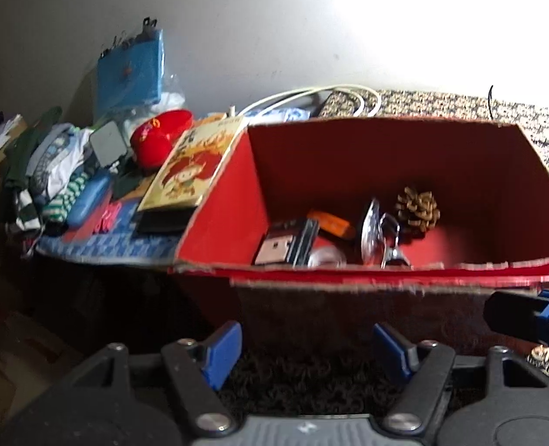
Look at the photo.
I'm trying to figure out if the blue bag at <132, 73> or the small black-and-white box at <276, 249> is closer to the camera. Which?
the small black-and-white box
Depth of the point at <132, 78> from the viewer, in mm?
approx. 671mm
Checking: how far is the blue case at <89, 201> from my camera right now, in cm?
approx. 55.2cm
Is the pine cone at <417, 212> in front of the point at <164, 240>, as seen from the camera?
yes
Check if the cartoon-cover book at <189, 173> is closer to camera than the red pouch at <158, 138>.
yes
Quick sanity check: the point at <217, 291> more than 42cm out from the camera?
no
